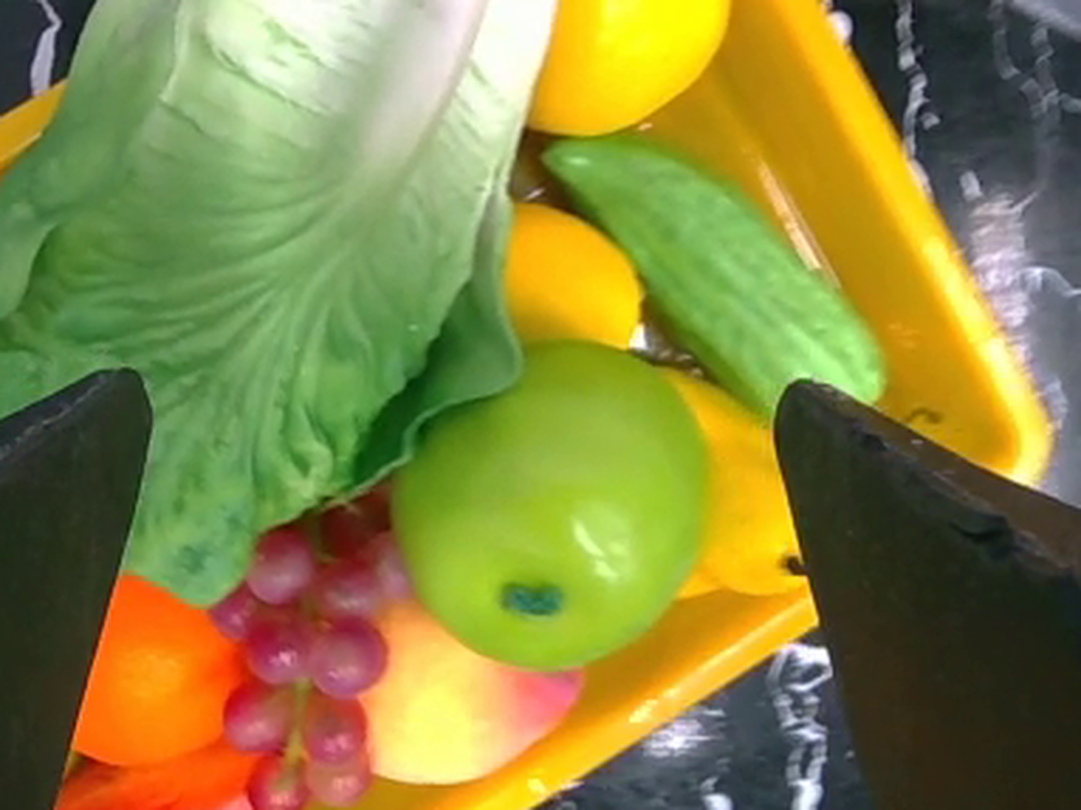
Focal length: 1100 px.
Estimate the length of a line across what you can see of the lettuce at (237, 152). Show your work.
Real size ≈ 11.1 cm
Endpoints: (77, 53), (509, 320)
Apparent size = √((509 − 77)² + (320 − 53)²) = 508 px
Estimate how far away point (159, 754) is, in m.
0.309
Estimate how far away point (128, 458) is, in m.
0.141
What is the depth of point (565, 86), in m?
0.307
